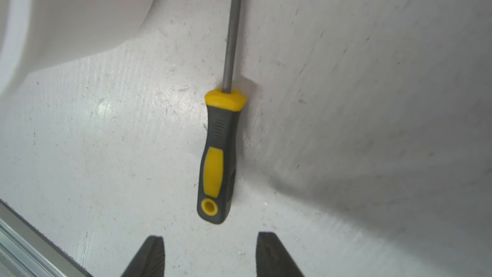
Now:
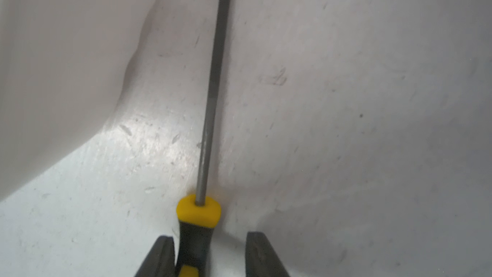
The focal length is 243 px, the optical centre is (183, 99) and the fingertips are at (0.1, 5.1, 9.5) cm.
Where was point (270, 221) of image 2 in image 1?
[294, 112]
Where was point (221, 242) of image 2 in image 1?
[246, 134]
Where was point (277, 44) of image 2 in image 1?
out of view
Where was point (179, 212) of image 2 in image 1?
[207, 98]
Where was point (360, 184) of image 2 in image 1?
[391, 67]
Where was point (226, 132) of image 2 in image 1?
[252, 24]
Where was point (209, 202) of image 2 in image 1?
[235, 92]
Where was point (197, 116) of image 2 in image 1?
[225, 9]
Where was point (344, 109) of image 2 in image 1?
out of view
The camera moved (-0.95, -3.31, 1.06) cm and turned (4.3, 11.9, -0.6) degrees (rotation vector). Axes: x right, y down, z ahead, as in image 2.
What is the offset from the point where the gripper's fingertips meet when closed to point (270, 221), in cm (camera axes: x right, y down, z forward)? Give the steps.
Same point in image 1: (294, 112)
Lens distortion: small
Without the rotation = (294, 112) rotated by (-4.3, -11.9, 0.6) degrees = (238, 130)
Disparity in y = 130 - 221 = -91 px
Pixels from centre = 130 - 99 = 31 px
Depth = (focal length * move down - pixels from centre * move ahead) / disparity = (243 * (-3.31) - 31 * 1.06) / (-91) = (-804.33 - 32.86) / (-91) = -837.19 / (-91) = 9.2 cm
Right of the camera: about 3.3 cm
Down from the camera: about 4.3 cm
Offset = (right, down, depth) - fingertips = (3.3, 4.3, 9.2) - (0.1, 5.1, 9.5) = (3.2, -0.8, -0.3) cm
Would closing now pinch that exact spot? maybe
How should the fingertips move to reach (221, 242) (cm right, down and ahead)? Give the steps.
Same point in image 1: (246, 134)
Lens distortion: small, but non-square pixels can throw off triangulation
Depth: about 10.4 cm
Right of the camera: about 1.6 cm
Down from the camera: about 5.7 cm
Offset = (right, down, depth) - fingertips = (1.6, 5.7, 10.4) - (0.1, 5.1, 9.5) = (1.5, 0.6, 0.9) cm
Would closing now pinch that exact spot? maybe
